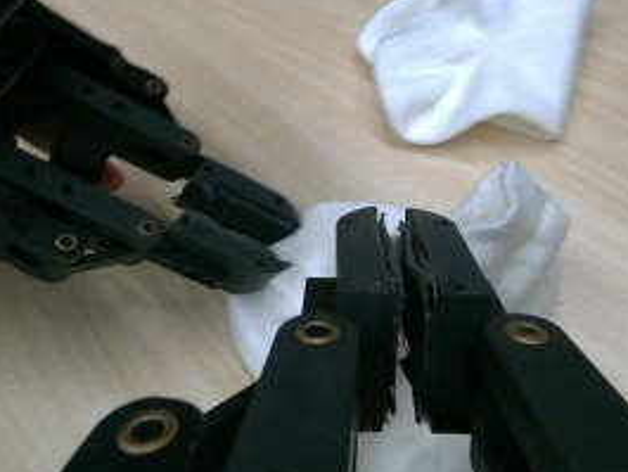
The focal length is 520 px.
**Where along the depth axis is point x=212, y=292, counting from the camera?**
Point x=212, y=292 has a depth from the camera of 19.4 cm.

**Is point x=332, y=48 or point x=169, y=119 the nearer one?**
In the comparison between point x=332, y=48 and point x=169, y=119, the closer to the camera is point x=169, y=119.

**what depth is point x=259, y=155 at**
The image puts point x=259, y=155 at a depth of 22.4 cm.

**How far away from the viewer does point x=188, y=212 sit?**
From the viewpoint of this photo, point x=188, y=212 is 16.0 cm away.

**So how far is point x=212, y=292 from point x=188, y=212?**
Measured in 3D, the distance from point x=212, y=292 to point x=188, y=212 is 4.5 cm.

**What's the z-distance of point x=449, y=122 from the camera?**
The camera sees point x=449, y=122 at a depth of 20.1 cm.

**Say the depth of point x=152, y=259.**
Seen from the camera, point x=152, y=259 lies at a depth of 16.1 cm.

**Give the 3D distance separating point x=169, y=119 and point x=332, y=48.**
Going straight from point x=169, y=119 to point x=332, y=48 covers 10.4 cm.

